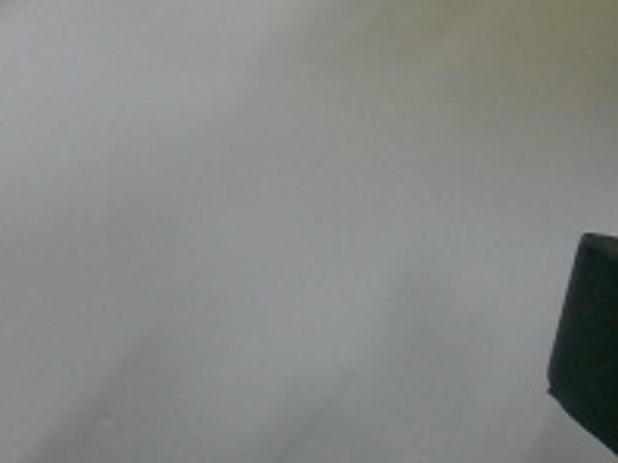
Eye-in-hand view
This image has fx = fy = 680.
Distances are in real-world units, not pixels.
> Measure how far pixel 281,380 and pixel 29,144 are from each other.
3.3 inches
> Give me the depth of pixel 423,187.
6.3 inches
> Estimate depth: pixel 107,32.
7.2 inches
